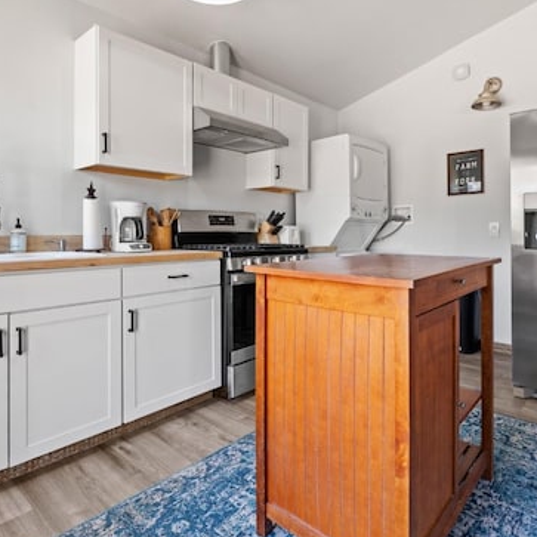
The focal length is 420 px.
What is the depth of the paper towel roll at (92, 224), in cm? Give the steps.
Edge pixels: (92, 198), (92, 250)
True span ≈ 30.7 cm
Apparent span = 250 − 198 = 52 px
Distance from the camera = focal length × true span ÷ apparent span = 420 × 30.7 ÷ 52 = 248.0 cm
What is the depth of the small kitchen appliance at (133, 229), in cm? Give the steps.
Edge pixels: (128, 200), (128, 252)
True span ≈ 31.4 cm
Apparent span = 252 − 200 = 52 px
Distance from the camera = focal length × true span ÷ apparent span = 420 × 31.4 ÷ 52 = 253.6 cm
